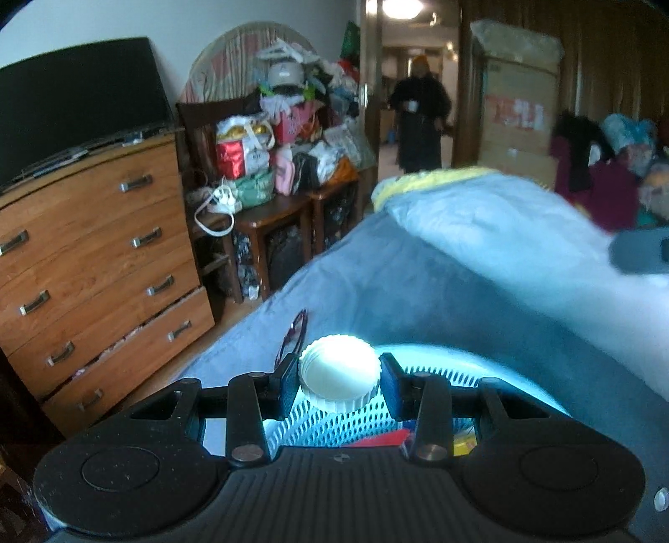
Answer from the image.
### Point to a ribbed cap, then give the depth in metres. If it isn't there, say skip.
(339,374), 0.131 m

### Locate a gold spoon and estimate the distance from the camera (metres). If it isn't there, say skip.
skip

### is pixel (289,451) closer than 0.1 m to the camera
Yes.

### Point to a bed, then give the depth in metres. If it isn't there, say skip.
(460,301), 0.650 m

### Find the depth of pixel (163,305).
1.034 m.

